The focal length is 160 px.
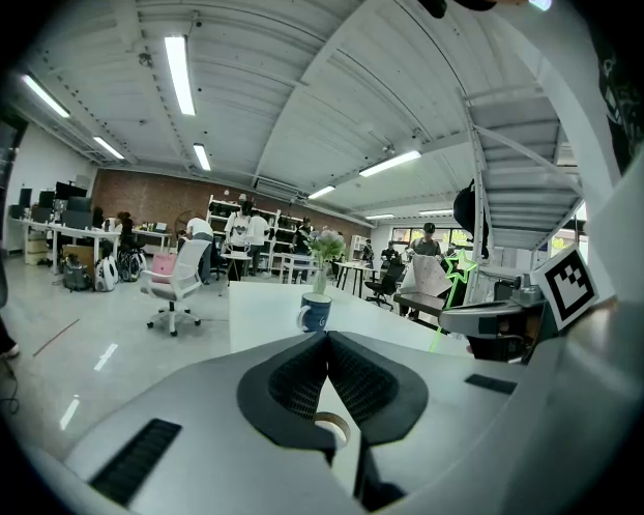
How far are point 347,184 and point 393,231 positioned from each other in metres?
2.686

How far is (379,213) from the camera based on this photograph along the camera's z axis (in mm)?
6110

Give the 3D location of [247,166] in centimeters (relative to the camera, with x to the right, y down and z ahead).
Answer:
(-244.6, -297.2, 445.7)

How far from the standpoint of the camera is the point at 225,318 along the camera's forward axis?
213.8 cm

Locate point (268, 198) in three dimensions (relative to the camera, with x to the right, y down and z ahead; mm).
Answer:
(-2118, -2328, 5824)

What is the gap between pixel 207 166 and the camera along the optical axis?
11.559ft

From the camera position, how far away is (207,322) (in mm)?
1886

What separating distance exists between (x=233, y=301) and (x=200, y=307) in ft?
7.849

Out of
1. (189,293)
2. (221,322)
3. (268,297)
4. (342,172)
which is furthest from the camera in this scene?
(342,172)

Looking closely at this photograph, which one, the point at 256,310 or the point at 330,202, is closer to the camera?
the point at 256,310

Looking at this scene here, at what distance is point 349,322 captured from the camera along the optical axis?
23.41 inches

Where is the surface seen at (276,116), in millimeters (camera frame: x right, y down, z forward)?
(-886, -2678, 2329)

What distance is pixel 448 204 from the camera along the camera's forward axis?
4328mm

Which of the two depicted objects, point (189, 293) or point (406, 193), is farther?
point (406, 193)

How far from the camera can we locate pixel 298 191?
231.34 inches

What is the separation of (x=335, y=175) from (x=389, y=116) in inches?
107.33

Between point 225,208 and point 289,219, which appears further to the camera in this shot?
point 289,219

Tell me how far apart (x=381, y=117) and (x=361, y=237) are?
467.4cm

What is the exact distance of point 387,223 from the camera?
6.069 m

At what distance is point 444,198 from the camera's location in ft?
13.383

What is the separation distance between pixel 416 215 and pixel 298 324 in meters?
6.788

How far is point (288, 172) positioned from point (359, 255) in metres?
4.043

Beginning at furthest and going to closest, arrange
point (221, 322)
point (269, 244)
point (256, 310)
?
1. point (269, 244)
2. point (221, 322)
3. point (256, 310)
